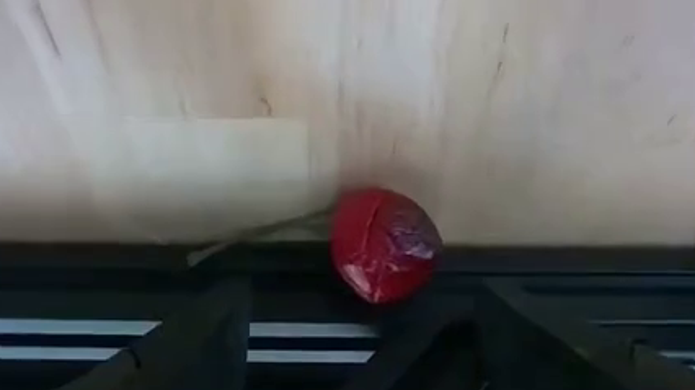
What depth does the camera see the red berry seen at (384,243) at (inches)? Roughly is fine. 4 in
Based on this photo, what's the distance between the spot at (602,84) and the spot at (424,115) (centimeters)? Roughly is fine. 3 cm
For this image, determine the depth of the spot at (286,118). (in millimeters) 98 mm
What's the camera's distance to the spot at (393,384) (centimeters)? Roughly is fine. 10 cm
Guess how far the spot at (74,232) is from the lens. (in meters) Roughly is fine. 0.12 m
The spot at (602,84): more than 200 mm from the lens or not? No
